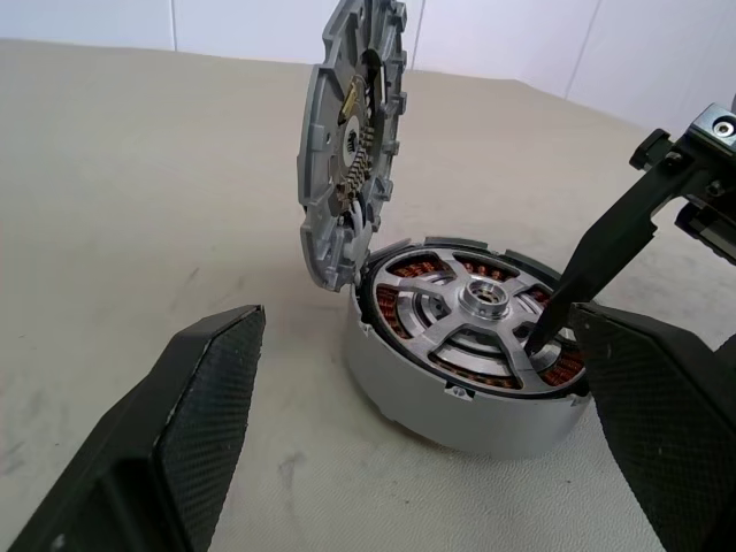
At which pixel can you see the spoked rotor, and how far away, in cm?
(483,315), 16.4 cm

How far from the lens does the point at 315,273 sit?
0.438ft

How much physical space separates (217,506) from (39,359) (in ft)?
0.39

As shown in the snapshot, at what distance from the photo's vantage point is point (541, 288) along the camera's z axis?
186 mm

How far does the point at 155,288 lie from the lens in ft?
0.63

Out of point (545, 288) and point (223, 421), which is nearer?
point (223, 421)

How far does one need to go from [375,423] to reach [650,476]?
0.09m

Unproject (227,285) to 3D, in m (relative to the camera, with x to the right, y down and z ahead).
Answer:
(-0.063, 0.003, 0.202)

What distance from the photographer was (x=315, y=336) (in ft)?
0.60

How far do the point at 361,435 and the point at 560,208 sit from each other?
25.4 centimetres

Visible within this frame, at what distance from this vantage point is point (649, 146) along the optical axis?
0.16m

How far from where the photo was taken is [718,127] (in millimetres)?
138

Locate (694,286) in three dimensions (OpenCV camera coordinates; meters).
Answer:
(0.191, 0.005, 0.263)

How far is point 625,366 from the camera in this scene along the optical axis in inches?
3.22

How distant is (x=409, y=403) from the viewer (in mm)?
146

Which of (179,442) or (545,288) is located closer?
(179,442)

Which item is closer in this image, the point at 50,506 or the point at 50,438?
the point at 50,506

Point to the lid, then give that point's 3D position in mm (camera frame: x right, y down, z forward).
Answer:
(344,137), at (-7, -41, 132)

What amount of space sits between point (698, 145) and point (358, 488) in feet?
0.49
